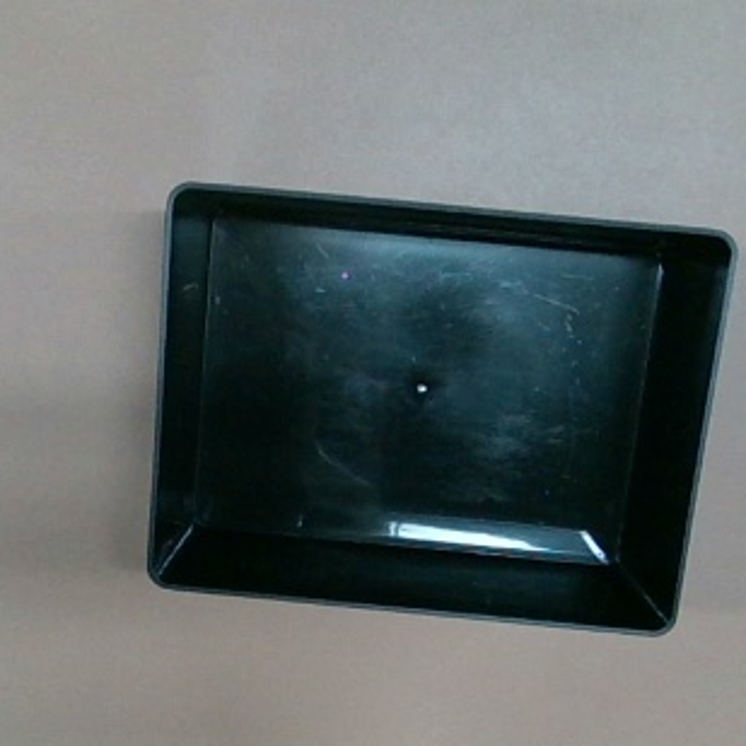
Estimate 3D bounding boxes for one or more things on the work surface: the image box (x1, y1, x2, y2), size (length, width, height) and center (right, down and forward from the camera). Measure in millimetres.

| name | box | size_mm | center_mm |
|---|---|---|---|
| black plastic tray | [150, 183, 734, 633] | [336, 248, 78] | [34, 19, 606] |

